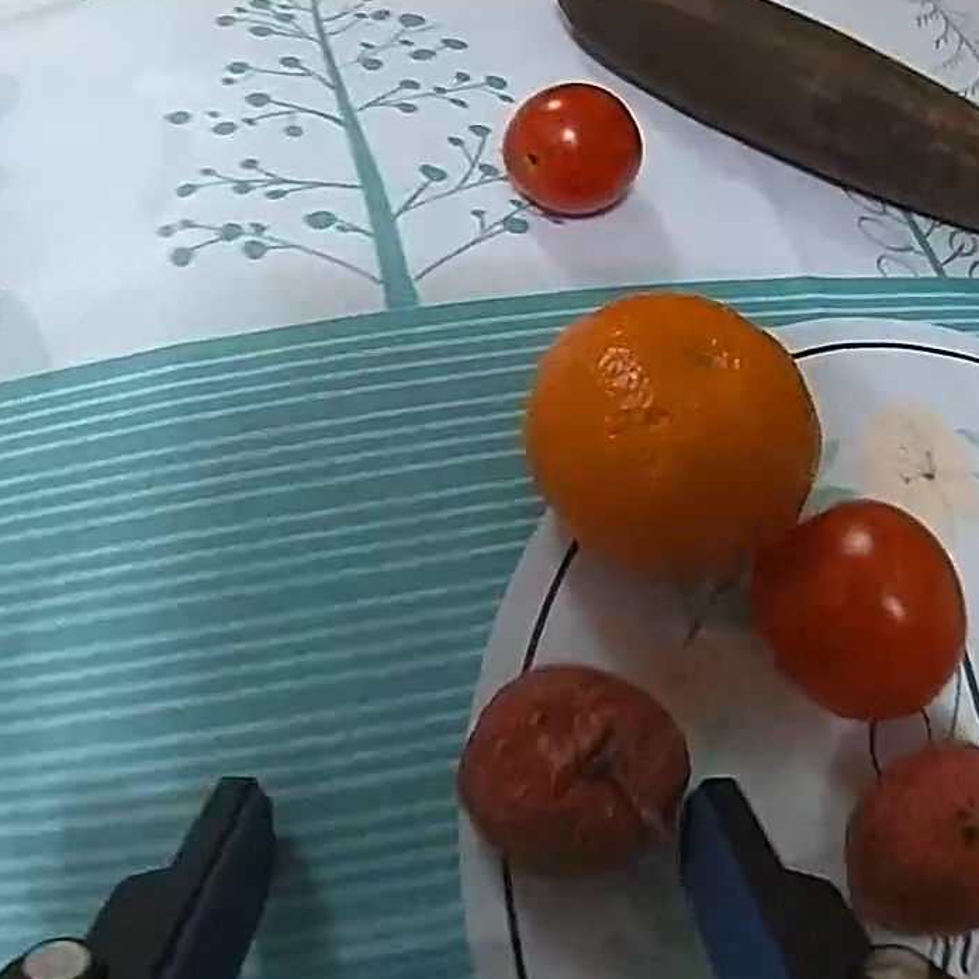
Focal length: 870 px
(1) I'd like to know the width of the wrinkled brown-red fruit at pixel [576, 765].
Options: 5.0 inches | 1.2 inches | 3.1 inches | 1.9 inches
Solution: 1.2 inches
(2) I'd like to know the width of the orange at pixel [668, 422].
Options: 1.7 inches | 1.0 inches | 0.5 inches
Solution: 1.7 inches
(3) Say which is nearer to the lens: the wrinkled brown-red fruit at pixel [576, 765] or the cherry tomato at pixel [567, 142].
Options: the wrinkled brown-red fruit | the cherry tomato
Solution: the wrinkled brown-red fruit
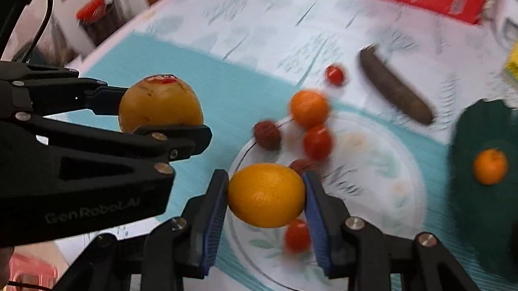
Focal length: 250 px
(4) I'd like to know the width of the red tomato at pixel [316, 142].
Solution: 1.1 inches.
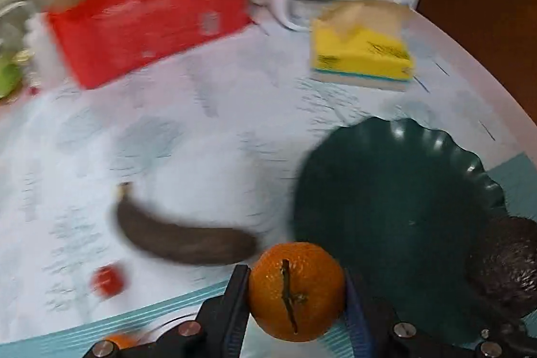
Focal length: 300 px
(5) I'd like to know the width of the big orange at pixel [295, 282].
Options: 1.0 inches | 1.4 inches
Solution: 1.4 inches
